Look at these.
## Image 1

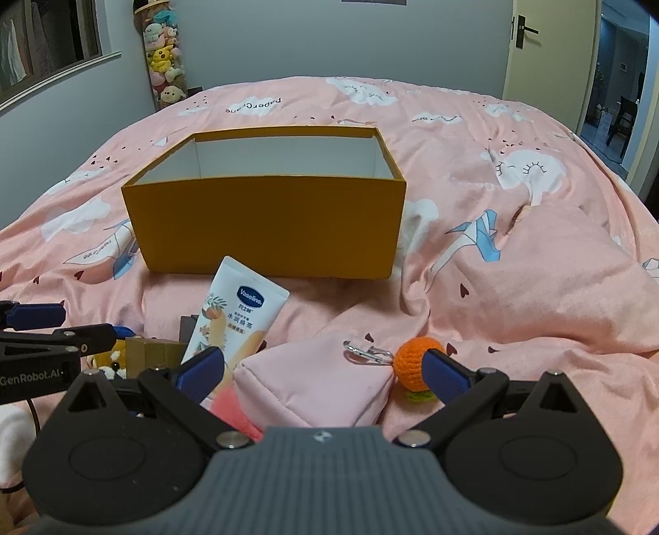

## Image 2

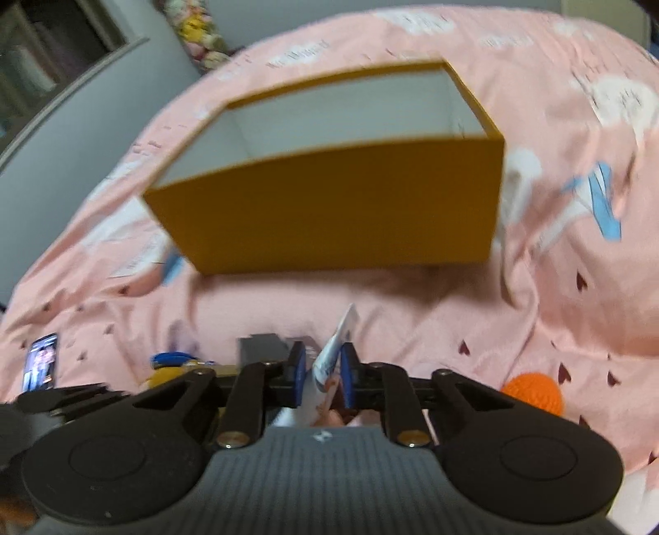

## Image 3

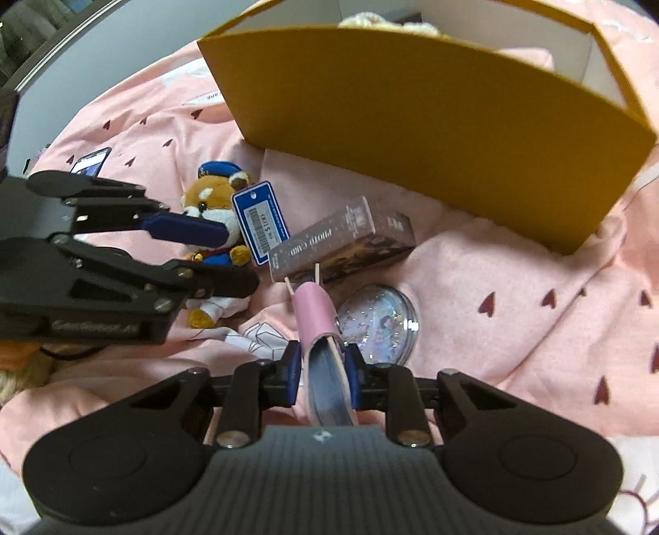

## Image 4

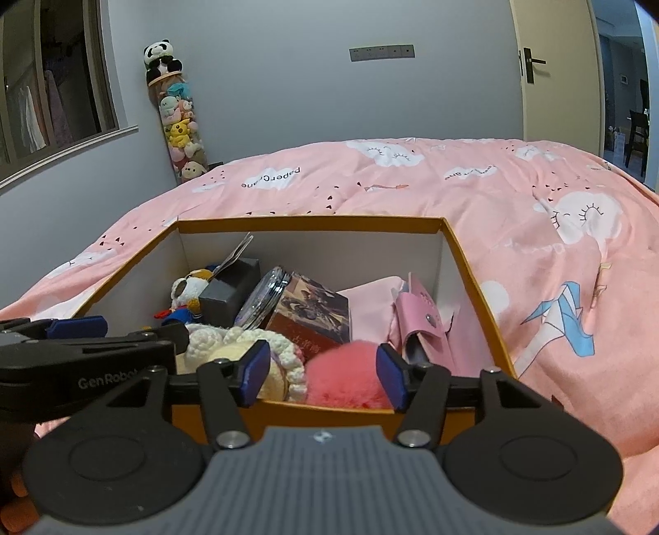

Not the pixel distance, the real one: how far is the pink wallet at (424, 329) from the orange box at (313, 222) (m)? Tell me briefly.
Estimated: 0.166 m.
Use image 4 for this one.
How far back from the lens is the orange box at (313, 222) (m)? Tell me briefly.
0.304 m from the camera.
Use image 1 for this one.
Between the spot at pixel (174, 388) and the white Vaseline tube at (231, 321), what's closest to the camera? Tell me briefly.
The spot at pixel (174, 388) is the nearer one.
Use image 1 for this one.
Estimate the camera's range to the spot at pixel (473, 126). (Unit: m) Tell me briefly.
The camera is 0.705 m from the spot at pixel (473, 126).
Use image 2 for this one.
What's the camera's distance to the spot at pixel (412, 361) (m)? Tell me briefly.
Maybe 0.220 m.
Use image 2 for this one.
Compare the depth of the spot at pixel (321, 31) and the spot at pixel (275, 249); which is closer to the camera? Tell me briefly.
Looks like the spot at pixel (275, 249).
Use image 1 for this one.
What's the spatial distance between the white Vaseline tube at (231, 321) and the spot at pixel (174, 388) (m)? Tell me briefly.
They're about 0.139 m apart.
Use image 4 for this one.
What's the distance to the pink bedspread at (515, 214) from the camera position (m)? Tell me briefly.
Roughly 0.377 m from the viewpoint.
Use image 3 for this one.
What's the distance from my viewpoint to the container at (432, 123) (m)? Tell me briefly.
0.145 m, roughly.
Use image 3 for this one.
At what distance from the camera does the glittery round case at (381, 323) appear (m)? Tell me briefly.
About 0.184 m from the camera.
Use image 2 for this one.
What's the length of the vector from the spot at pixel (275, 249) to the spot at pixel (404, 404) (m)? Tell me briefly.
About 0.212 m, straight-line.
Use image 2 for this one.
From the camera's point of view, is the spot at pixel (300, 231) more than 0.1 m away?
yes
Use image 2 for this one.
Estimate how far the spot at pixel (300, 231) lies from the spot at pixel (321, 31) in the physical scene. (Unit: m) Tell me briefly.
Just about 0.773 m.
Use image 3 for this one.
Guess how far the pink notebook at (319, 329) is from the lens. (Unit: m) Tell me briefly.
Looks like 0.126 m.
